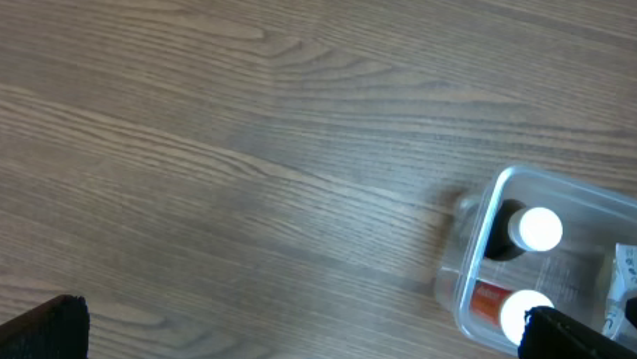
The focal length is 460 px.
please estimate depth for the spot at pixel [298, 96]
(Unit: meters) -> Approximately 0.434 meters
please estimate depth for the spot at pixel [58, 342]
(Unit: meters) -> Approximately 0.084 meters
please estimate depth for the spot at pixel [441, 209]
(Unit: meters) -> Approximately 0.431 meters
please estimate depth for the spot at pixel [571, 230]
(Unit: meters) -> Approximately 0.435 meters
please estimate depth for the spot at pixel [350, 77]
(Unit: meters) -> Approximately 0.438 meters
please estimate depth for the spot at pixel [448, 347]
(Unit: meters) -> Approximately 0.419 meters
